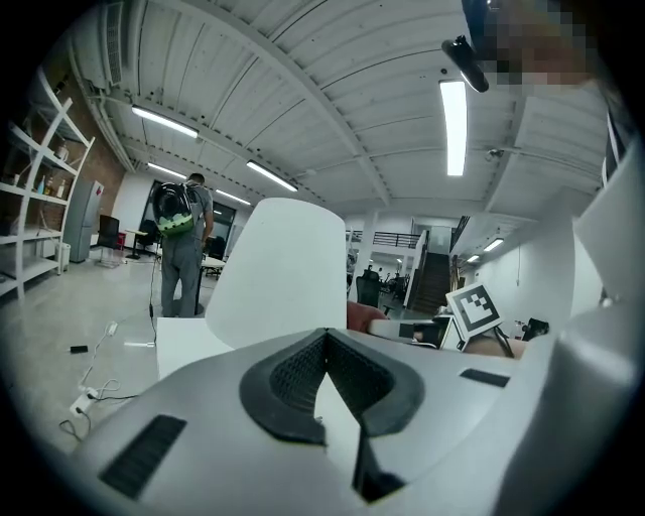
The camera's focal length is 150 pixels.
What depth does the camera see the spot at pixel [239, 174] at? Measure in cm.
350.7
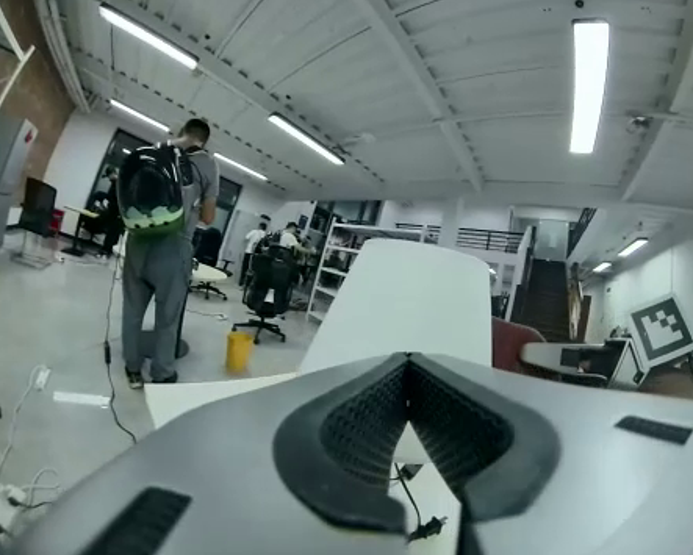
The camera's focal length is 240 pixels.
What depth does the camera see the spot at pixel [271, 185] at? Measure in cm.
535.0
